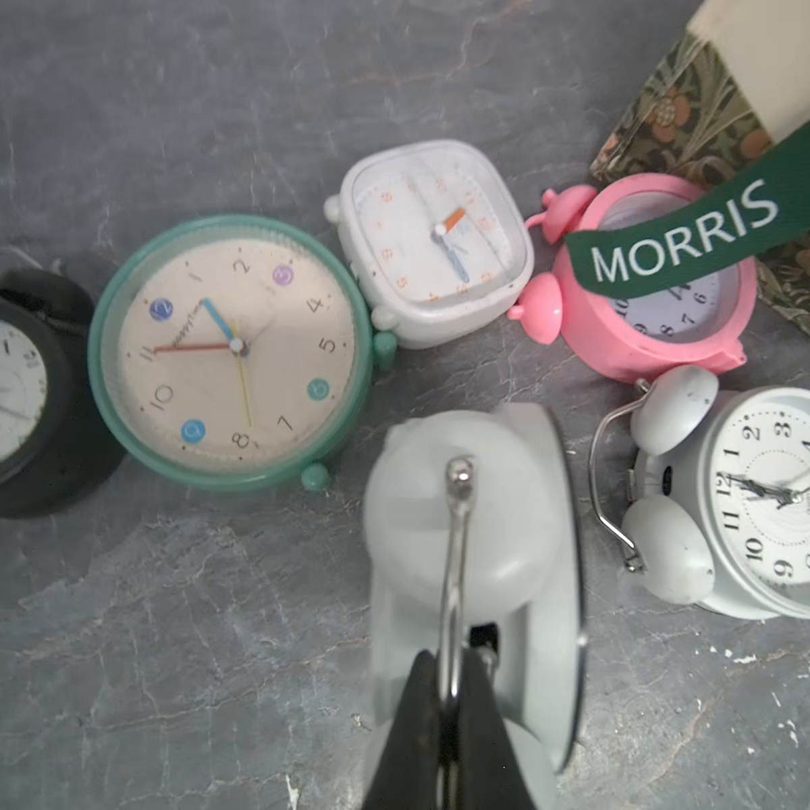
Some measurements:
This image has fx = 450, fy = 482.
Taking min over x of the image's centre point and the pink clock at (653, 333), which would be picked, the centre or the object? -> The centre
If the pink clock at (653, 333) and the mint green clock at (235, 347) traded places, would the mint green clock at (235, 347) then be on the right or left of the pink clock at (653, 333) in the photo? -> Right
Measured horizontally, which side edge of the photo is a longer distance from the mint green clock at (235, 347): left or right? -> Right
